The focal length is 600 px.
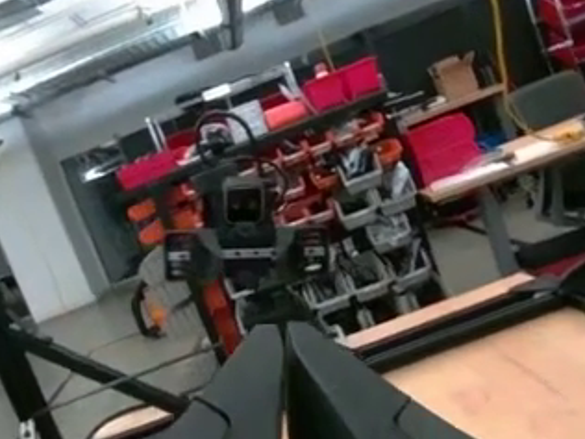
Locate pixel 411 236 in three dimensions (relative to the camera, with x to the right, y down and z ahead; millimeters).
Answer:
(470, 70, 2501)

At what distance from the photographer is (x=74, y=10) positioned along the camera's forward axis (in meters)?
4.54

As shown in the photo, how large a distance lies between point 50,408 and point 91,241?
479.1cm

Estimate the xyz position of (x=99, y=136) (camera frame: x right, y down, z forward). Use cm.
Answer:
(-175.4, -75.1, 527.5)

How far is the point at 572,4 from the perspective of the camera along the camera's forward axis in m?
4.63

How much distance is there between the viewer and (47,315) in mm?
5311

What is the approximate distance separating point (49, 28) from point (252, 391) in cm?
508.7

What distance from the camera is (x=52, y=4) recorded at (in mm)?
4385

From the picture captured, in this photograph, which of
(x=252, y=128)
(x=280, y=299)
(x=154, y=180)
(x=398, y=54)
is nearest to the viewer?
(x=280, y=299)

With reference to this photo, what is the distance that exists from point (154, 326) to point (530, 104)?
3066mm

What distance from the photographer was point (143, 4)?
4698 millimetres

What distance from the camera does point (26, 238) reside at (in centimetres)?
529.6

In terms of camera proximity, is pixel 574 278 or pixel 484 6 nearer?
pixel 574 278

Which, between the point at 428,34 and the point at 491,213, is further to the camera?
the point at 428,34

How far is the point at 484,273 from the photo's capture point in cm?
353.3

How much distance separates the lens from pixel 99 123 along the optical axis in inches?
207.39

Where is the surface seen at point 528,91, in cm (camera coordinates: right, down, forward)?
(118.4, -64.6, 324.4)

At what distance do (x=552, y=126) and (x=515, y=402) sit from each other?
269.8 cm

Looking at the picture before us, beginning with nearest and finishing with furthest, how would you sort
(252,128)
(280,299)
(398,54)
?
1. (280,299)
2. (252,128)
3. (398,54)

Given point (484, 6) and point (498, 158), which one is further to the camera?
point (484, 6)

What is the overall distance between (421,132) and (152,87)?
324.1 centimetres

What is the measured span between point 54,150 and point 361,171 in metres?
3.76

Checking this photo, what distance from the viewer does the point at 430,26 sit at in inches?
202.13
